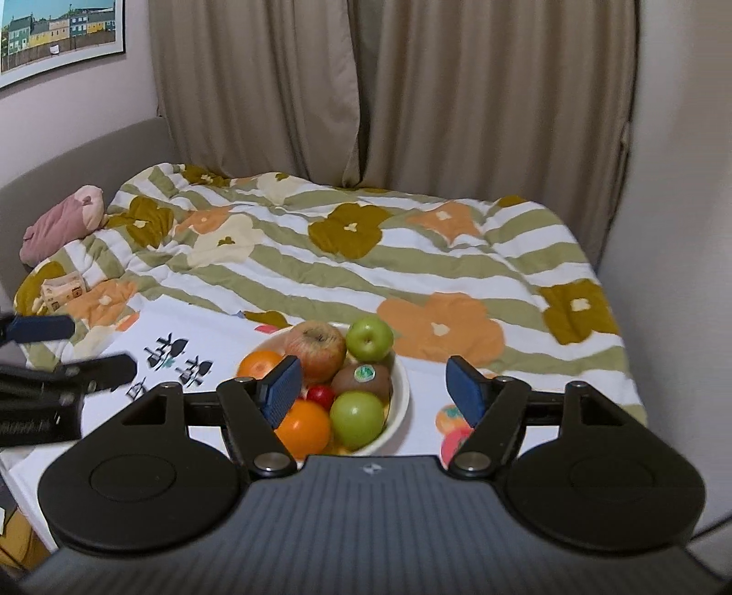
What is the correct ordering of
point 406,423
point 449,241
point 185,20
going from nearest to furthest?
point 406,423 < point 449,241 < point 185,20

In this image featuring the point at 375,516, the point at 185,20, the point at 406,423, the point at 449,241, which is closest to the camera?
the point at 375,516

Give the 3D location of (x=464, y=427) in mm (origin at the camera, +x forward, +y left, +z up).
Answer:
(342, -104, -160)

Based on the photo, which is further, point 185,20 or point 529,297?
point 185,20

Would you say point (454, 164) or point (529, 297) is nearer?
point (529, 297)

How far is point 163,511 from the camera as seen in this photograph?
3.8 centimetres

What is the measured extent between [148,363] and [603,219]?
4.816ft

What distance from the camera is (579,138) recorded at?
102.3 cm

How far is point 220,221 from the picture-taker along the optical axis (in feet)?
3.604

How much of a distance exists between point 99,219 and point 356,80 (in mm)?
1034

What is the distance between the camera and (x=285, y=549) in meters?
0.036

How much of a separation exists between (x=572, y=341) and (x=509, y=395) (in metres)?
0.707

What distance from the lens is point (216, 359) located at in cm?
41.7

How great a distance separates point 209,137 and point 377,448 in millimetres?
1668

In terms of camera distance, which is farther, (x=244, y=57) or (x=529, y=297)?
(x=244, y=57)

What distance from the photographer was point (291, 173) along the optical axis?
4.628ft

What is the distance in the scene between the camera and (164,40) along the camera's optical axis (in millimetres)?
1156

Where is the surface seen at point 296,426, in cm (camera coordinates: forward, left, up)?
(27.8, 6.5, -12.8)

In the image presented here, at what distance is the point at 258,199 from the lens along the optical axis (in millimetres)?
1286

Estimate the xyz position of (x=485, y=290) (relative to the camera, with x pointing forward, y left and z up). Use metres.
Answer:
(0.777, -0.273, -0.020)

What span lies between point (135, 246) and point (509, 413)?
1.230 m

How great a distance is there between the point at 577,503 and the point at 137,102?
196.8 centimetres

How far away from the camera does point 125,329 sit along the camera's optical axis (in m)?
0.448
